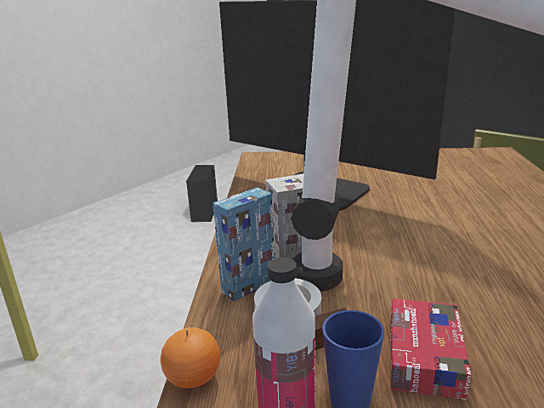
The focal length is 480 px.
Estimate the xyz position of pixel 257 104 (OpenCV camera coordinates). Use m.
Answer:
(-0.038, -0.260, 1.241)

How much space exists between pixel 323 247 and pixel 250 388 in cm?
27.0

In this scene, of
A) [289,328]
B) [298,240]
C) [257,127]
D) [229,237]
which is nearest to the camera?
[289,328]

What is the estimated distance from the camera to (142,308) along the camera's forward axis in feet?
7.693

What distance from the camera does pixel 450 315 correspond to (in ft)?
2.239

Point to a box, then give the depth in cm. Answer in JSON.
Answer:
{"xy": [427, 349], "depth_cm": 62.1}

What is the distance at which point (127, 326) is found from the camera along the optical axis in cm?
222.4

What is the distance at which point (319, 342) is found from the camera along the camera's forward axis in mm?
687

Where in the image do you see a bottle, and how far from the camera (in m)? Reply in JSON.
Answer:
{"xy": [284, 342], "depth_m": 0.495}

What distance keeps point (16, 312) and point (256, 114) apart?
1371 mm

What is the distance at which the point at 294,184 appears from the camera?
2.883ft

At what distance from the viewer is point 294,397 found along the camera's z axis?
0.528 m

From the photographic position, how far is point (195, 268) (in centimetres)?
266.9

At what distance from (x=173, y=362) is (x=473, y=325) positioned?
1.475 ft

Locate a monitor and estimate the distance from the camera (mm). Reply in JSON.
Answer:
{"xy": [376, 84], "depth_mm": 1027}

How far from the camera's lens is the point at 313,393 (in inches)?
21.70

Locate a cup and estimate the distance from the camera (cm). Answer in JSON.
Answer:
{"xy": [352, 363], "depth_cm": 53.5}

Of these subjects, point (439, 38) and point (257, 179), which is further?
point (257, 179)

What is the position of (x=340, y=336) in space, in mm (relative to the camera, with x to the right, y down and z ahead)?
(86, 165, 596)

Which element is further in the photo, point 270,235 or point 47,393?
point 47,393

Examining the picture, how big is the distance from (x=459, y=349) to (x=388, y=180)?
0.707 metres
